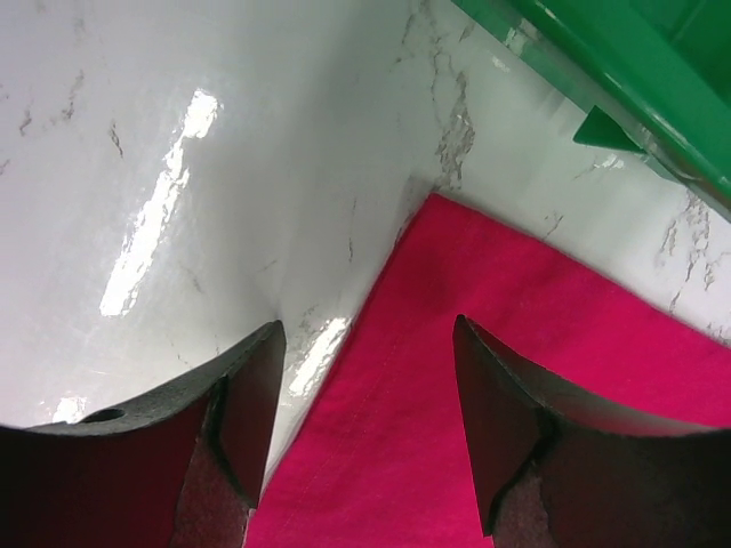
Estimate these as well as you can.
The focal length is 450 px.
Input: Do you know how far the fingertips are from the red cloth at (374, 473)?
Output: 2.8 inches
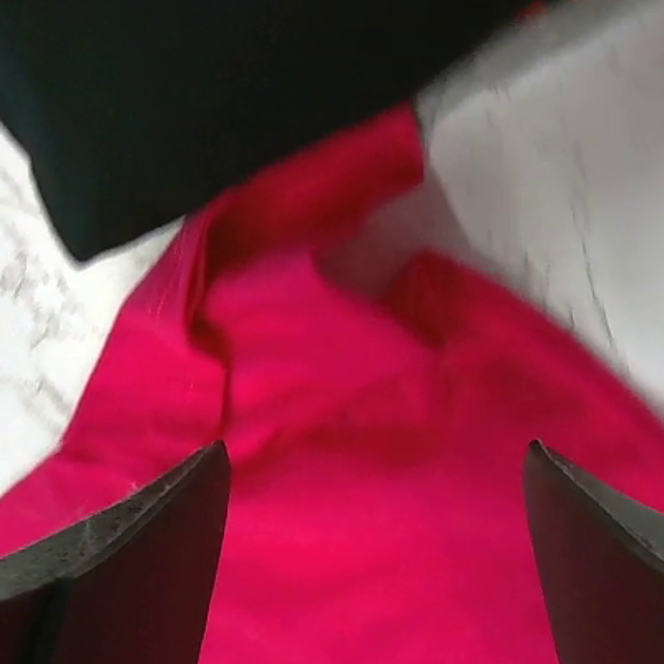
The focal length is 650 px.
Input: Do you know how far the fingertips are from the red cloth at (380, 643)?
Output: 5.1 inches
